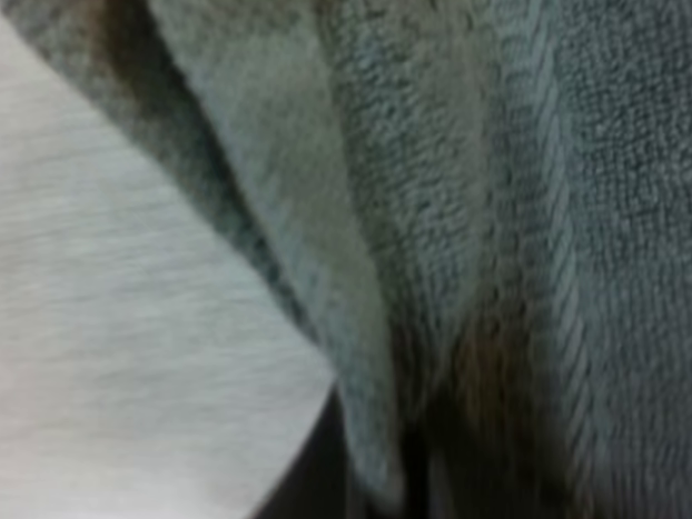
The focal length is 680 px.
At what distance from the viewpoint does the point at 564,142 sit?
119 millimetres

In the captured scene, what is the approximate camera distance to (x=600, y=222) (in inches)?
4.76

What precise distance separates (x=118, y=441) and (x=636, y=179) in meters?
0.11

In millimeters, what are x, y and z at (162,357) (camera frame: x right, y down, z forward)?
(-34, 18, 128)

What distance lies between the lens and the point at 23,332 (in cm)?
12.5

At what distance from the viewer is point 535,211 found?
0.12 meters

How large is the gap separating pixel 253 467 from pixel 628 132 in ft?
0.31

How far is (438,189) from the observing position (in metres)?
0.11

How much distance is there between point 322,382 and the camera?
13.2 cm

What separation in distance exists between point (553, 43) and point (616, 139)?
2.0 cm

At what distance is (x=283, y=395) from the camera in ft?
0.43

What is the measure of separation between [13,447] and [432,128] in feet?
0.32

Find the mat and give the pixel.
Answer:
(625,236)

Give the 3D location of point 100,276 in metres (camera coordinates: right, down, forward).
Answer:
(-0.044, 0.003, 0.125)

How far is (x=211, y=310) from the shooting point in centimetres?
12.7
